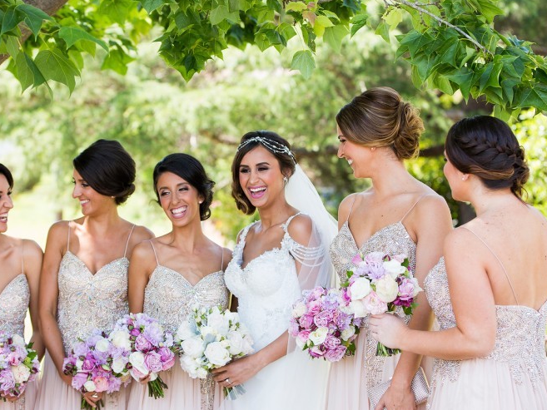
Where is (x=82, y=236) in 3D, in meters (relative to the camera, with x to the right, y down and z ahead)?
(-1.28, 0.21, 5.01)

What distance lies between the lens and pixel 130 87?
13270 mm

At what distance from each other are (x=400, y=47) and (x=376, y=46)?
8.24 m

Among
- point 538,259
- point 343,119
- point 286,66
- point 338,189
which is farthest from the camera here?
point 338,189

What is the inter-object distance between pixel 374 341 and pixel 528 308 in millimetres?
899

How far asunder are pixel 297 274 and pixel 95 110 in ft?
32.0

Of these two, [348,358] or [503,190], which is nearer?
[503,190]

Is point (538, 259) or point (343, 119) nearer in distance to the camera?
point (538, 259)

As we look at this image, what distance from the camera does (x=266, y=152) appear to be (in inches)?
191

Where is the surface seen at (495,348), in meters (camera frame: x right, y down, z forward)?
(1.06, 0.69, 3.60)

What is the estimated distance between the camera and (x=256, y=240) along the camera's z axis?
4.91 m

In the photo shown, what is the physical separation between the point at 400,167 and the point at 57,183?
36.3ft

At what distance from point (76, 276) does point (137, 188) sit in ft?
34.1

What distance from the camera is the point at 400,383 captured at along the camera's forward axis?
13.0 ft

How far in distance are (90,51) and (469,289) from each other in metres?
2.53

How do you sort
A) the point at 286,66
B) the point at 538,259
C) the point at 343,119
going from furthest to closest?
the point at 286,66
the point at 343,119
the point at 538,259

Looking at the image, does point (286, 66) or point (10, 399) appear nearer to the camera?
point (10, 399)

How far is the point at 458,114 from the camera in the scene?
13.4 m

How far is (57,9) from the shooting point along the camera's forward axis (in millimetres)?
4645

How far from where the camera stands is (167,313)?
476 centimetres

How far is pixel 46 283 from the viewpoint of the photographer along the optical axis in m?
4.89

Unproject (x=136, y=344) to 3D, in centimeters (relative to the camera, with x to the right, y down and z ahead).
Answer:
(-79, 80, 429)

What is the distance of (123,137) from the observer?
13.3 m
